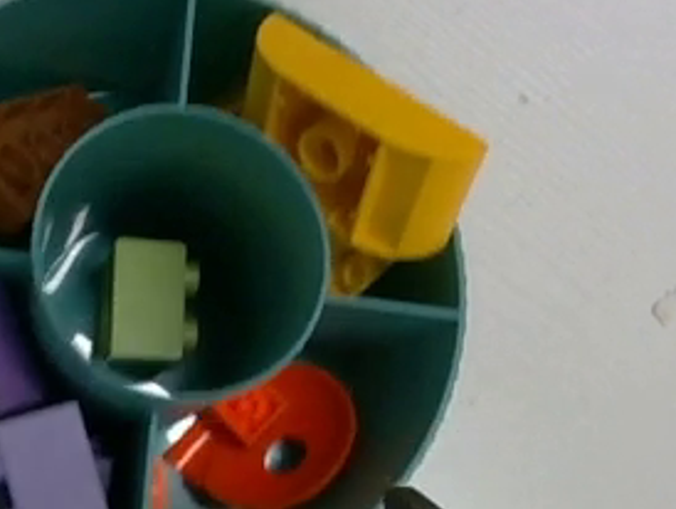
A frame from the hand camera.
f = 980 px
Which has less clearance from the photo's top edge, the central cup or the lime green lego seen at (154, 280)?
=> The central cup.
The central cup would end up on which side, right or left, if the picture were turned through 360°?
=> Left.
